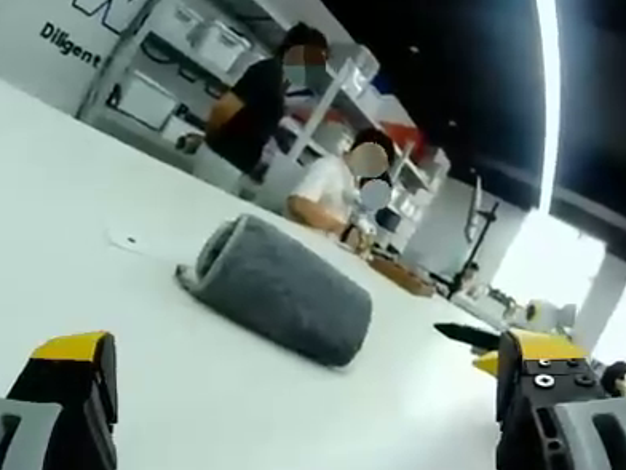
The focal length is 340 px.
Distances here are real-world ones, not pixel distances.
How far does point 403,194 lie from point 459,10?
8.162 ft

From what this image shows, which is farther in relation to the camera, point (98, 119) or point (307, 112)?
point (307, 112)

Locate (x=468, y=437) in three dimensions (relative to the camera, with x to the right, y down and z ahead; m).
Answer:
(0.179, 0.242, 0.313)

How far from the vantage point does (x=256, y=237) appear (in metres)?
0.332

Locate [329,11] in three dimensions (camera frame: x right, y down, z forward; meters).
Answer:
(0.189, -2.293, 2.963)

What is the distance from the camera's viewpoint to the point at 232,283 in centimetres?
31.6

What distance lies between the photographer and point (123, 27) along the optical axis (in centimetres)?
180.4

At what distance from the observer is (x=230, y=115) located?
1482 millimetres

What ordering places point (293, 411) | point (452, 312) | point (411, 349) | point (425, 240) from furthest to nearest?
1. point (425, 240)
2. point (452, 312)
3. point (411, 349)
4. point (293, 411)

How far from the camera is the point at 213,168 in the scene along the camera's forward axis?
1.557 metres

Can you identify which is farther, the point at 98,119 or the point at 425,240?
the point at 425,240

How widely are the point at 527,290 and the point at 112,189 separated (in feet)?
18.469

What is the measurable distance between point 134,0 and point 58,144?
216.1 cm

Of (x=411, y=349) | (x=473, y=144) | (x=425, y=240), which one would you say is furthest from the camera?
(x=425, y=240)

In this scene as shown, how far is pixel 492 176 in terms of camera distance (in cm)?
509.1

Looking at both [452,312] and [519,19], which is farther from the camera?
[519,19]

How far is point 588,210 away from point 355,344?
5.725 meters

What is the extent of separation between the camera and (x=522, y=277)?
466.4 cm

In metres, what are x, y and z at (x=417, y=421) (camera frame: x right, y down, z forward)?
(0.111, 0.202, 0.311)

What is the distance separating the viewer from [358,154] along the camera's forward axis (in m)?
1.762

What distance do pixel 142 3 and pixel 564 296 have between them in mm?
6279

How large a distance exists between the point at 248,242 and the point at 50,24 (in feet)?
7.963

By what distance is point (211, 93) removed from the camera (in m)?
2.563
